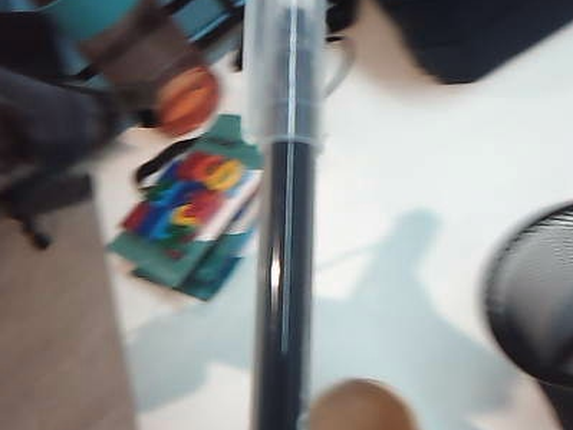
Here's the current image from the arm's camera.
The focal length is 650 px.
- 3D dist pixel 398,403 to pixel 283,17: 21.6 cm
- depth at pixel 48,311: 224.4 cm
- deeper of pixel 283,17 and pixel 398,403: pixel 398,403
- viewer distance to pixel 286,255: 9.1 cm
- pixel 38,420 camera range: 188.4 cm
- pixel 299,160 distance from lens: 9.5 cm
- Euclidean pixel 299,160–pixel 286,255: 1.4 cm
